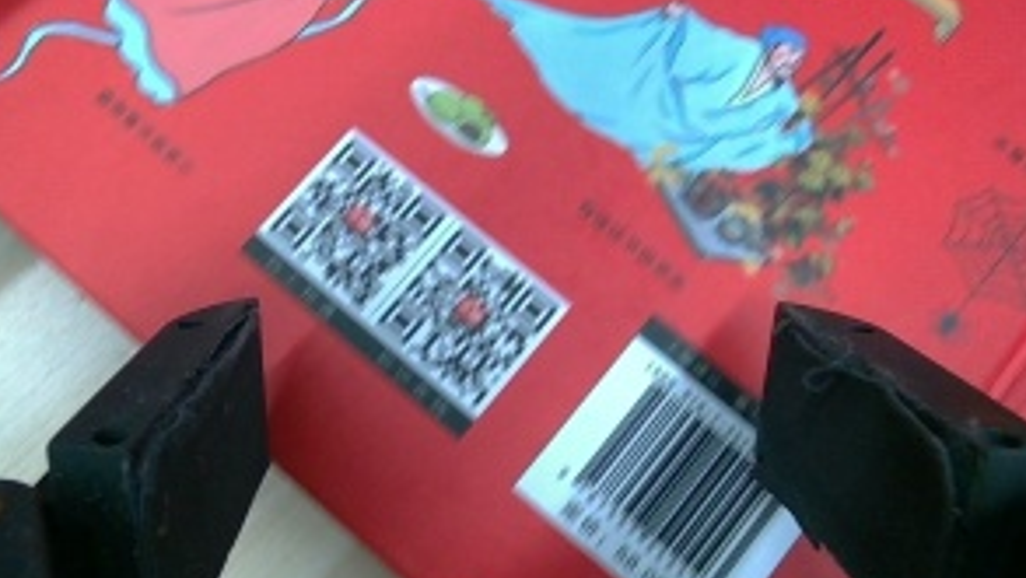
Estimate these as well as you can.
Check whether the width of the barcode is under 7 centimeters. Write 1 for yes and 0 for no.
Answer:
1
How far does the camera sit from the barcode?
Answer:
about 10 centimeters
